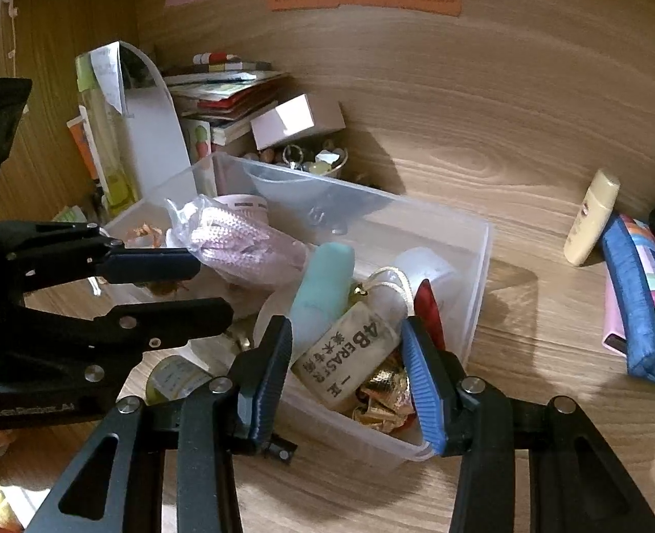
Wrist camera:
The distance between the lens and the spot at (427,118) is 11.3 in.
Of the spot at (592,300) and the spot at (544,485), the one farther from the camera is the spot at (592,300).
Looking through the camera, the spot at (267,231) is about 6.3 in away.
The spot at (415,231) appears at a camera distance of 9.1 in.
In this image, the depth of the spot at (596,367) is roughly 7.0 in.
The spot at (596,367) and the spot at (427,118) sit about 11.2 in from each other.
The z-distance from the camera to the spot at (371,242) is 10.5 in.
